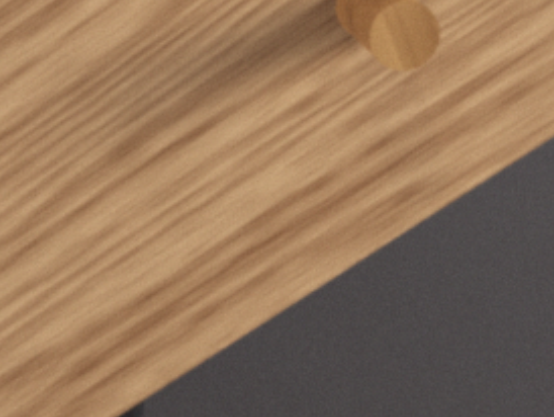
Q: How much distance separates the camera from the cylinder at (389, 23) (inches)? Tell me briefly.
A: Approximately 11.5 in.
Q: What's the camera's distance to the spot at pixel (358, 173) (inches)? Tell me briefly.
A: Somewhere near 14.5 in.
Q: between the spot at pixel (300, 102) and the spot at pixel (182, 379) which is further from camera
Tell me briefly.
A: Probably the spot at pixel (182, 379).
Q: Where along the depth axis is the spot at pixel (314, 268), counting from the camera (inches)? Tell me briefly.
A: 14.9 in or so.
Q: Figure out whether the spot at pixel (51, 23) or the spot at pixel (235, 369) is nearer the camera. Tell me briefly.
A: The spot at pixel (51, 23), I think.
Q: Estimate the true distance between the spot at pixel (300, 102) and the cylinder at (389, 23). (in inches) Tell me briefly.
A: That's roughly 2.9 in.
Q: What's the depth of the spot at pixel (437, 401) in this frame (inches)? Tell me briefly.
A: 53.8 in from the camera.
Q: Give an estimate of the distance between the spot at pixel (358, 173) and the spot at pixel (51, 23). (in inches) Tell me briefly.
A: Around 4.5 in.
